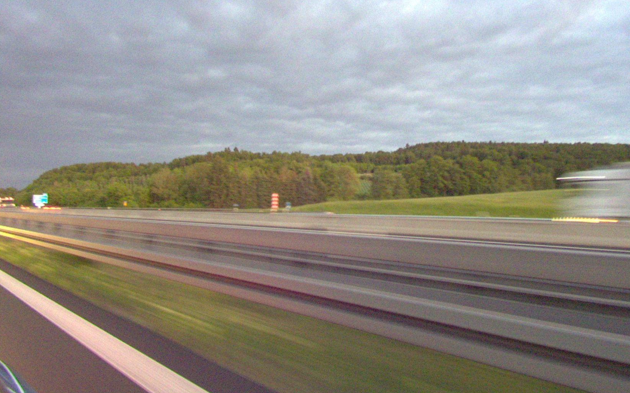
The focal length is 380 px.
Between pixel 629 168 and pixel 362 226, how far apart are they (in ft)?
48.4

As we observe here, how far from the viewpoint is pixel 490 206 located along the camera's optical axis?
59.7 m

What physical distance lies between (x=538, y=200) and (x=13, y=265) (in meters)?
74.1

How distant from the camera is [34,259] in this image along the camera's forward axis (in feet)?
31.0

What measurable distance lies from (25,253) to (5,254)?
59.4 inches

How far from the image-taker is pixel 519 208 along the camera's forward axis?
56.7m

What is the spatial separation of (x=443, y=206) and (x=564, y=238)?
50.3 metres

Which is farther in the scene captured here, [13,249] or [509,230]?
[509,230]

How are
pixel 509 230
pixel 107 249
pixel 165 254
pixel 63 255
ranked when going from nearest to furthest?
pixel 63 255 → pixel 165 254 → pixel 107 249 → pixel 509 230

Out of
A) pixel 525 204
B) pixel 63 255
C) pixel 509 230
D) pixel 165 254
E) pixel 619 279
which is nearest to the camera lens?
pixel 619 279

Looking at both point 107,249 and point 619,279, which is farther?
point 107,249

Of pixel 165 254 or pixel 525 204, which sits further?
pixel 525 204

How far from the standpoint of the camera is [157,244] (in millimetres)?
11213

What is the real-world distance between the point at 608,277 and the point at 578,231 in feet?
51.0

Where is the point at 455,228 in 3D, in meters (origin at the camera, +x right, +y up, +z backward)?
(6.75, -1.52, -18.22)

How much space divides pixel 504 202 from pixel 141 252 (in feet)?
214

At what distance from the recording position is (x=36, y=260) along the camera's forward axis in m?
8.82

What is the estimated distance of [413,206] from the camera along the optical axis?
67.5 meters

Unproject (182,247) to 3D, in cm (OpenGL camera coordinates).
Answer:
(-356, -132, -1028)

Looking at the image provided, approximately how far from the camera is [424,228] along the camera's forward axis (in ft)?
63.3

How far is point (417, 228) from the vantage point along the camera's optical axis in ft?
64.1

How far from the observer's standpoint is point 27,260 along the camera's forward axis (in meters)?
9.30
